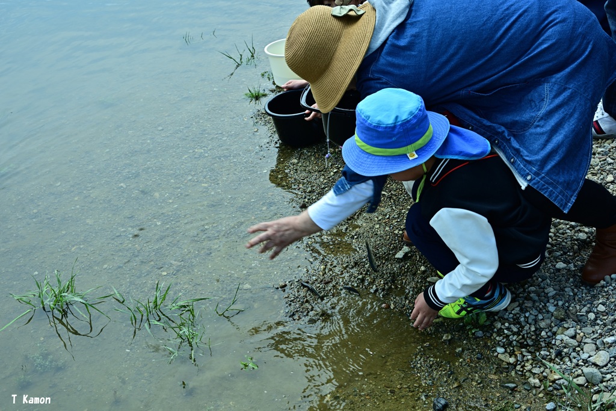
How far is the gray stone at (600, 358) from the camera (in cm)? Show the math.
Edges: (593, 363), (608, 352)
True span ≈ 7.2 cm
Span in the image = √((608 − 593)² + (363 − 352)²) = 19 px
Focal length ≈ 540 px
Depth = focal length × true span / span in the image = 540 × 7.2 / 19 = 204.6 cm
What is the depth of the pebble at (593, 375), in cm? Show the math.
Edges: (584, 376), (602, 376)
True span ≈ 6.9 cm
Span in the image = 602 − 584 = 18 px
Depth = focal length × true span / span in the image = 540 × 6.9 / 18 = 207.0 cm
